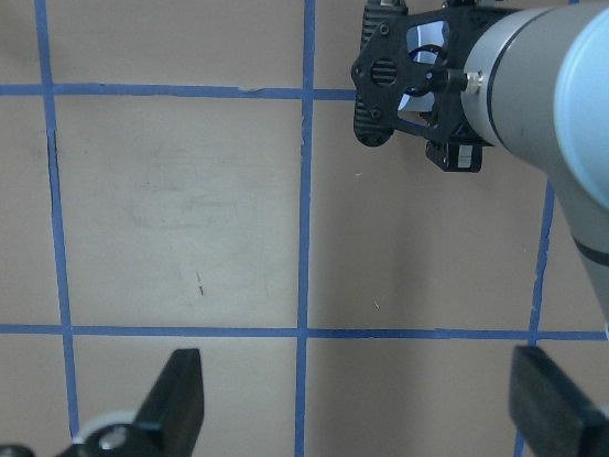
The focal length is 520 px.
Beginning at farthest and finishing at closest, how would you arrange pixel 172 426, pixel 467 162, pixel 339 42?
pixel 339 42, pixel 467 162, pixel 172 426

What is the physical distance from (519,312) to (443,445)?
16.8 cm

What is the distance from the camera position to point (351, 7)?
46.4 cm

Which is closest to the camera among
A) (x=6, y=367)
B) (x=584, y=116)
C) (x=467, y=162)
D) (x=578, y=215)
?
(x=584, y=116)

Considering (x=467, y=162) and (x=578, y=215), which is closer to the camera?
(x=578, y=215)

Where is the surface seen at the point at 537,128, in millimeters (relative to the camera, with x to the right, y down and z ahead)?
(89, -38, 195)

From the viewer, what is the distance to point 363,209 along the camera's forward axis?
50.1 cm

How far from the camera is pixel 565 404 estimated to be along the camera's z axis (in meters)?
0.110

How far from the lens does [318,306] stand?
0.522m

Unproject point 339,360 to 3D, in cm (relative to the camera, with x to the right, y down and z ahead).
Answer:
(3.7, 13.7, 53.4)

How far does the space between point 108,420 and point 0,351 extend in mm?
130

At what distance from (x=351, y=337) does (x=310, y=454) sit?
142 millimetres

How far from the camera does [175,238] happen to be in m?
0.509

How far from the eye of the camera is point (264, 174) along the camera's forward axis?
19.49 inches

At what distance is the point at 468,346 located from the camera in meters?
0.529

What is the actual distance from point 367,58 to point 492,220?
0.864 feet

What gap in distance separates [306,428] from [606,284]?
0.412 m

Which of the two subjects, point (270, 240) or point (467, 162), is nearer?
point (467, 162)

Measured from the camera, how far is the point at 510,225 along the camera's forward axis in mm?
503

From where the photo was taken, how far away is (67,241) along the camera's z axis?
510 millimetres

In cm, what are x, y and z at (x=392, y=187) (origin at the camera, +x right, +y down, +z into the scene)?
(8.5, -3.9, 49.7)

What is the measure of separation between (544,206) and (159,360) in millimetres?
418

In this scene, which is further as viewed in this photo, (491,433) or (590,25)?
(491,433)
